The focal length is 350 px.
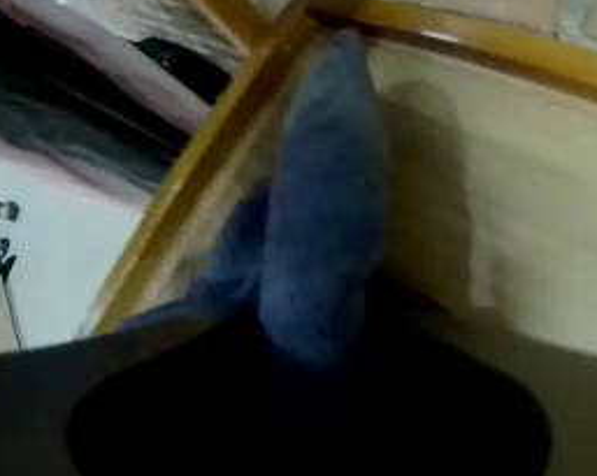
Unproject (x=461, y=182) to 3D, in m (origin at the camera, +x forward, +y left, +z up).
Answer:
(0.109, -0.054, 0.017)

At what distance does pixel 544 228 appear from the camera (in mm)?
95

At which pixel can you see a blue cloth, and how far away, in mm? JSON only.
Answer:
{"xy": [314, 203], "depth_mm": 88}

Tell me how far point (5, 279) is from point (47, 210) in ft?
1.73

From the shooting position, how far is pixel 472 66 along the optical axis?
0.11 meters

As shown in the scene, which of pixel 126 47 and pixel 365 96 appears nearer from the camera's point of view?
pixel 365 96

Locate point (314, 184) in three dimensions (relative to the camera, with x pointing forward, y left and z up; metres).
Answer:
(0.089, -0.004, 0.013)

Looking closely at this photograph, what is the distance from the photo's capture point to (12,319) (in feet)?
5.37

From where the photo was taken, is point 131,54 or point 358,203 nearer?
point 358,203

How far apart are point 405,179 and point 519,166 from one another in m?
0.04

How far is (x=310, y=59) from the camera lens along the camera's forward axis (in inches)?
5.72

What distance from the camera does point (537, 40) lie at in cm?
8.6

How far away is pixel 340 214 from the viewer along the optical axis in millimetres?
87

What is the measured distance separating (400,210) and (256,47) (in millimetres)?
99

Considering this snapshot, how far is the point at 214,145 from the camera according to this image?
151mm

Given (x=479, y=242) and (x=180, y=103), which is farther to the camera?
(x=180, y=103)

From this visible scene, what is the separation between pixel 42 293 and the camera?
1.53 meters

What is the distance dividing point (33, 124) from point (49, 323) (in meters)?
1.40
